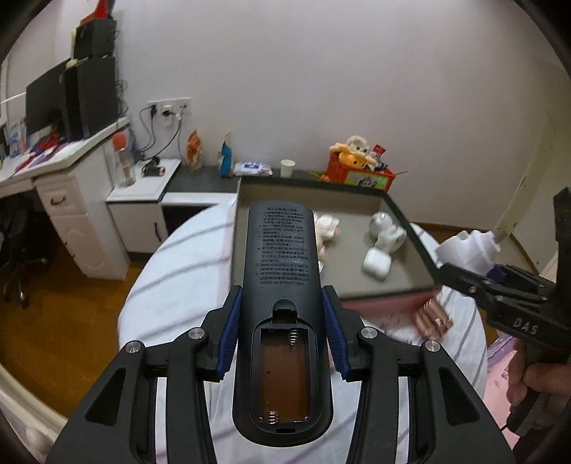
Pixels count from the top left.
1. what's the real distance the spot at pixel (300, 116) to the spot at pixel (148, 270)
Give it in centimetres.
104.5
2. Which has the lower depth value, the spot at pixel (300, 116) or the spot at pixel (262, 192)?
spot at pixel (262, 192)
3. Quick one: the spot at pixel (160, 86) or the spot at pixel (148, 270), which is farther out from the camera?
spot at pixel (160, 86)
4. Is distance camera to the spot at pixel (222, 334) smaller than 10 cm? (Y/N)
Y
